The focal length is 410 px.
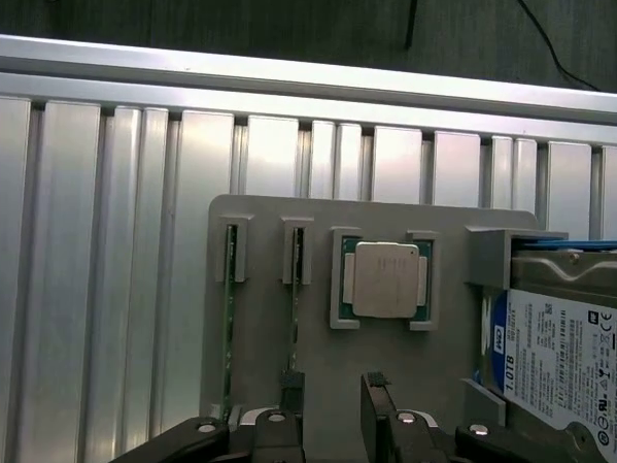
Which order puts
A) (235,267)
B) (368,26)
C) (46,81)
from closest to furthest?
(235,267)
(46,81)
(368,26)

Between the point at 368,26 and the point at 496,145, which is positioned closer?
the point at 496,145

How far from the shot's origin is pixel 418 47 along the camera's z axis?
1154 mm

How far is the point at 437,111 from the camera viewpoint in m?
0.26

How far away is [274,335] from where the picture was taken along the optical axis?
24.0cm

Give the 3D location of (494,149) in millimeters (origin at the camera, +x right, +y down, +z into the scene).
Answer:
(123, -54, 265)

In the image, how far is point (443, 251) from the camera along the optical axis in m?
0.25

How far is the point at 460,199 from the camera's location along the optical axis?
26.0 centimetres

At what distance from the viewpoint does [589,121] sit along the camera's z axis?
0.912 ft

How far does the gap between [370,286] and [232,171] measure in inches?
4.32

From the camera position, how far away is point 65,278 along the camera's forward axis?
9.43 inches

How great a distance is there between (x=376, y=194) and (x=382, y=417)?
16.8 cm

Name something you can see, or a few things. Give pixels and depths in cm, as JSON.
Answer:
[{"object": "drive", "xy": [567, 362], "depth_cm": 17.3}, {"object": "CPU", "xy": [386, 279], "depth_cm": 23.3}, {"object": "ram", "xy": [295, 310], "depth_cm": 22.1}, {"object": "spare stick", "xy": [229, 321], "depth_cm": 22.2}]

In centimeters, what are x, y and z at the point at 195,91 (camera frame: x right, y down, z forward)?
(-7.0, -8.6, 25.0)

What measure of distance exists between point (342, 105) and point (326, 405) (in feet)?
0.61

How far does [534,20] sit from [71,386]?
145.3 centimetres

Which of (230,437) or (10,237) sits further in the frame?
(10,237)

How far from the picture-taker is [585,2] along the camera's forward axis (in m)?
1.21
